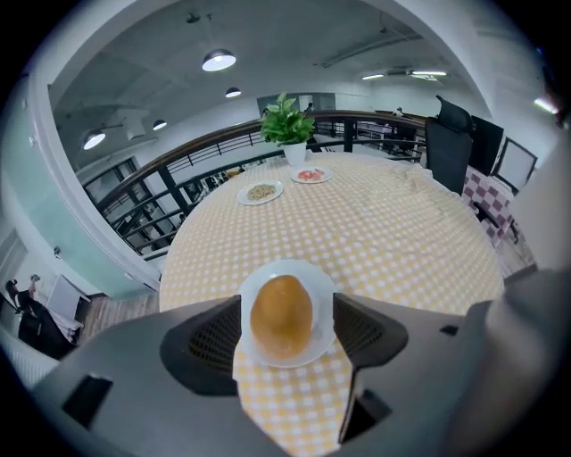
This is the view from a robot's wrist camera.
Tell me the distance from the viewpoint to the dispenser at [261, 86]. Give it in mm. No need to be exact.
Not in frame

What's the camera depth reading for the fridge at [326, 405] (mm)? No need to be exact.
Fridge not visible

Depth estimate for the small plate at [287, 269], please. Give it in mm. No need to be exact.
217 mm

How far from the camera would you say the dark curved railing at [179, 186] is (mm)? No need to be exact.
782 mm

how far is the food at [281, 317] from the surface at [176, 167] in real life
Give it in mm. No need to be exact.
7566 mm

